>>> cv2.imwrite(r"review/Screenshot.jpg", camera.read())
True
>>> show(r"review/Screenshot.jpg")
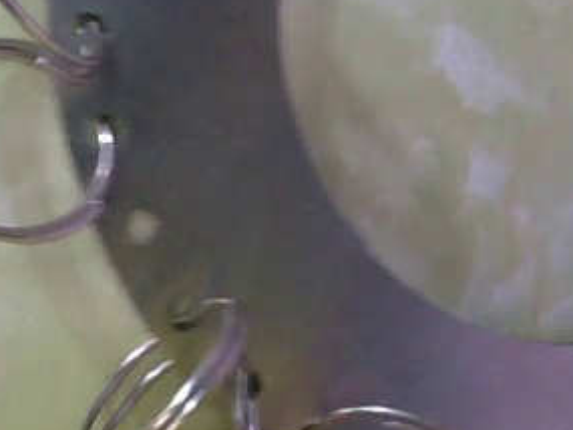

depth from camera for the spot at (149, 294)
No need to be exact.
9 cm
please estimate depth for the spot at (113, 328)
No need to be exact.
9 cm
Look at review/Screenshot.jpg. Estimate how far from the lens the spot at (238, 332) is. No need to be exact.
9 cm
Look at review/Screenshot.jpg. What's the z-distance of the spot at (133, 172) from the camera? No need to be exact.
9 cm
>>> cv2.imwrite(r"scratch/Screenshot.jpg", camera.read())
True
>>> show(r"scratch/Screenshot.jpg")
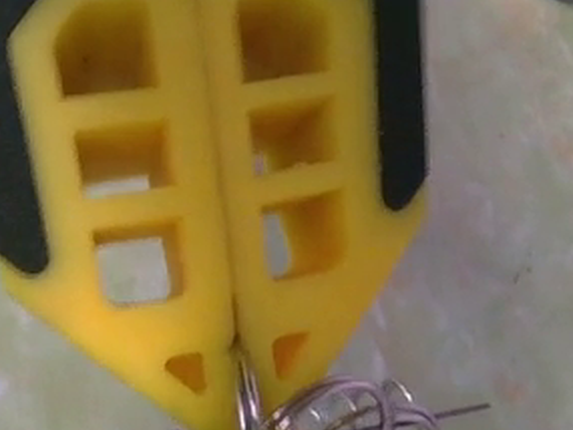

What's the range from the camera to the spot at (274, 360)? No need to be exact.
10 cm
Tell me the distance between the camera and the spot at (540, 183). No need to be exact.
37 cm
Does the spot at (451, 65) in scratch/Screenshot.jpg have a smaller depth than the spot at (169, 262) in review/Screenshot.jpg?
no
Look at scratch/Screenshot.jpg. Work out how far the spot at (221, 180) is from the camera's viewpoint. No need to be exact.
9 cm
